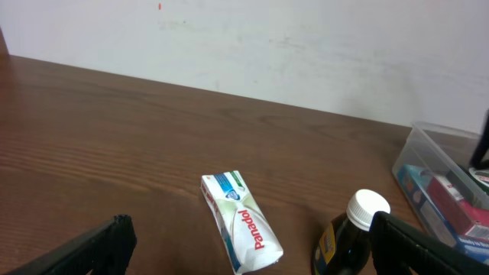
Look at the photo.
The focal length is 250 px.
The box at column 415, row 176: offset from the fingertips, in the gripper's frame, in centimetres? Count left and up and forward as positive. (-26.7, -15.5, 25.4)
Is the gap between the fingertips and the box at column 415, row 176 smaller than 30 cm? no
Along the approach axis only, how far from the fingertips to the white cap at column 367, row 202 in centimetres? 9.2
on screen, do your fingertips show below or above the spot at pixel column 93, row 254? above
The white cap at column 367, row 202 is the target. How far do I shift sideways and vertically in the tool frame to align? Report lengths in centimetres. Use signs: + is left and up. (-10.2, -6.8)
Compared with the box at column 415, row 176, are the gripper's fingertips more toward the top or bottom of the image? bottom
